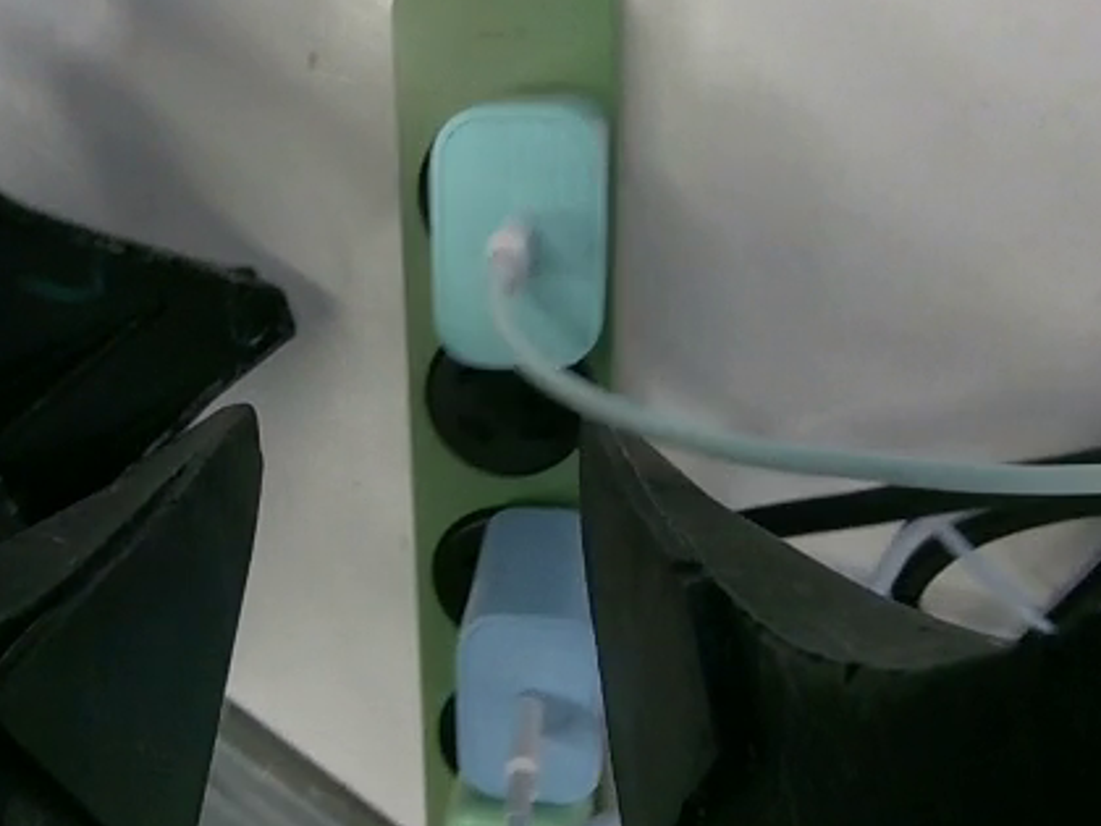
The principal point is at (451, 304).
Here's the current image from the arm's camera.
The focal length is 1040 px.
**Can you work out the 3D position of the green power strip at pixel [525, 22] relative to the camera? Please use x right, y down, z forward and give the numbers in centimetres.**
(1.5, -5.6, 20.4)

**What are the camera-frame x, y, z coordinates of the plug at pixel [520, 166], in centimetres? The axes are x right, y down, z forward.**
(1.1, -2.2, 16.3)

